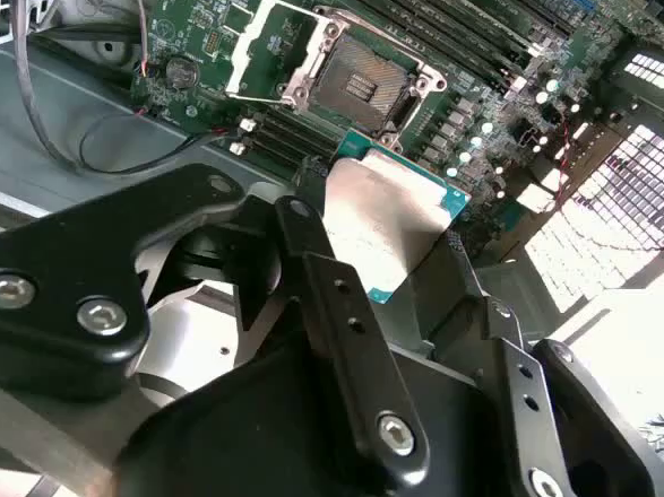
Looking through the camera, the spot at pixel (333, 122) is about 32.6 cm away.
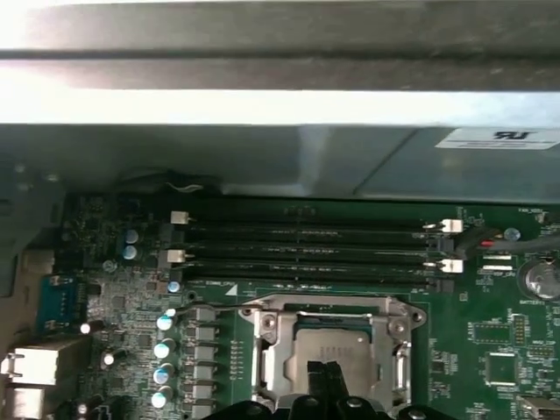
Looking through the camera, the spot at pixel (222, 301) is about 19.5 cm away.
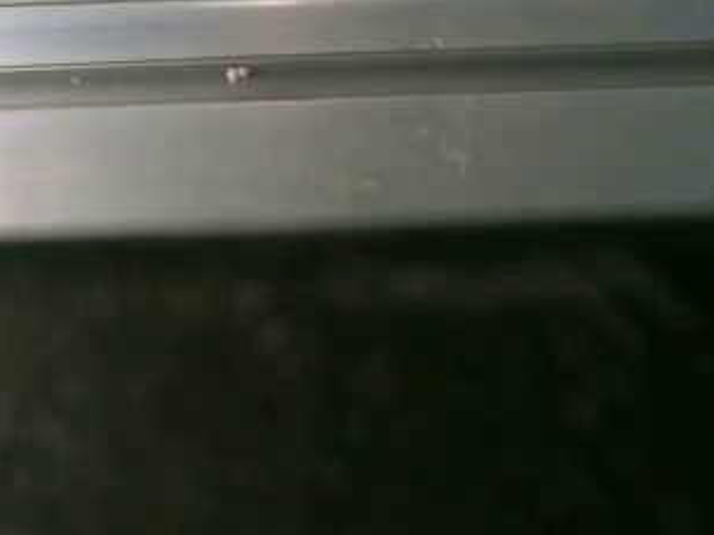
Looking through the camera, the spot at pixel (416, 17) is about 20.5 cm away.
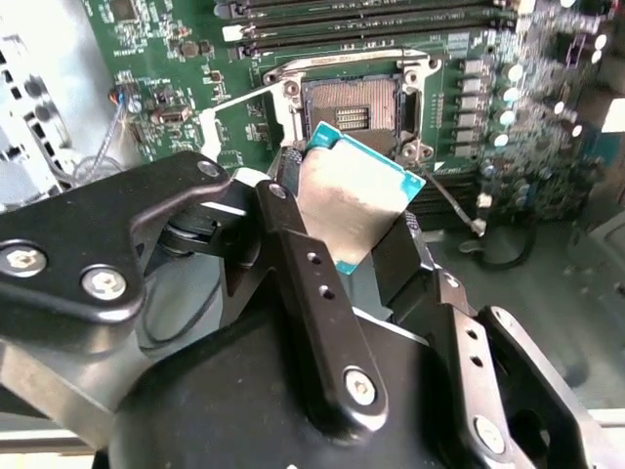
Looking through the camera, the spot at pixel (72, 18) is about 22.6 cm away.
